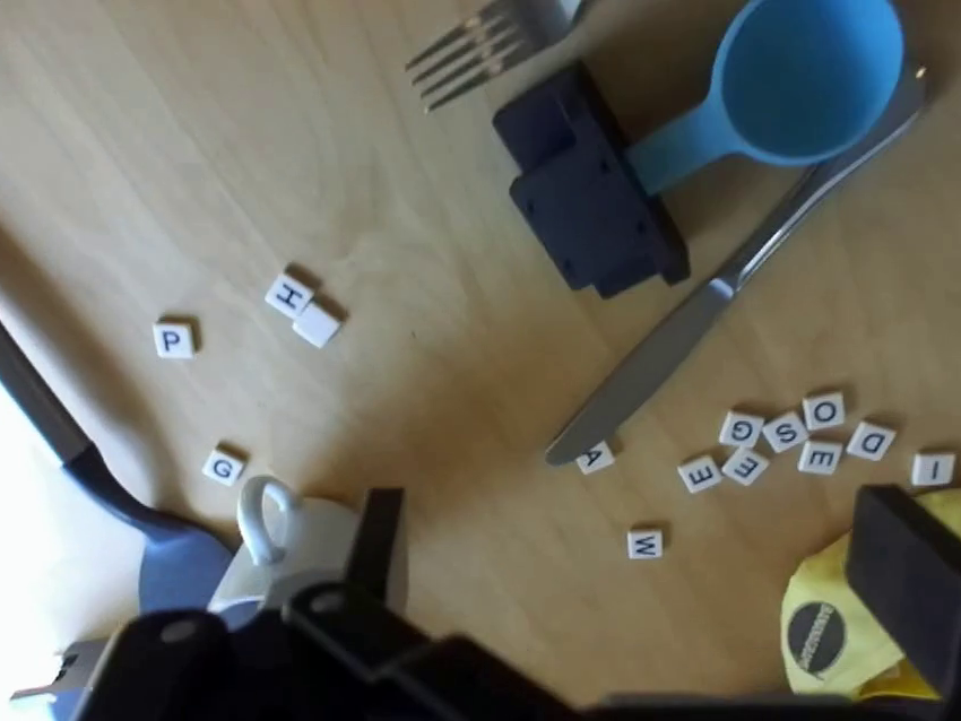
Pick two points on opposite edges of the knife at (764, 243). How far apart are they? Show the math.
True size ≈ 24.2 cm
Endpoints: (554, 464), (923, 78)
Apparent size = √((923 − 554)² + (464 − 78)²) = 534 px
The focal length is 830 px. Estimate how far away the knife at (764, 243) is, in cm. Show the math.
Depth = focal length × true size ÷ apparent size = 830 × 24.2 ÷ 534 = 37.6 cm
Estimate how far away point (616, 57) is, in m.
0.35
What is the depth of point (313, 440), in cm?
45.7
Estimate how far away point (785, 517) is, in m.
0.46
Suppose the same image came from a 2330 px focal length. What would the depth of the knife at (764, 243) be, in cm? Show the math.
Depth = focal length × true size ÷ apparent size = 2330 × 24.2 ÷ 534 = 105.6 cm
